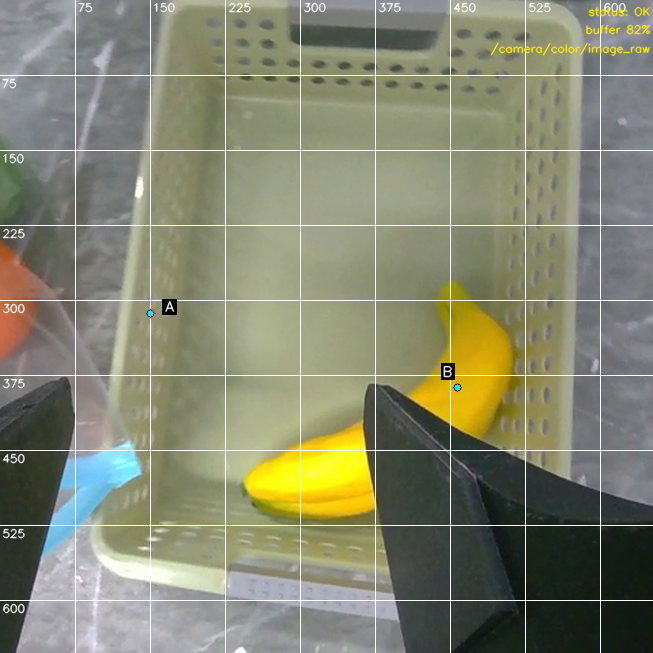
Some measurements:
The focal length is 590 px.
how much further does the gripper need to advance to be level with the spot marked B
76mm from the fingertips.
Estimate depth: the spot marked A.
312mm.
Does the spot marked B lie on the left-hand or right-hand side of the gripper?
Looks like right.
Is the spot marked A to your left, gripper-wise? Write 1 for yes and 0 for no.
1
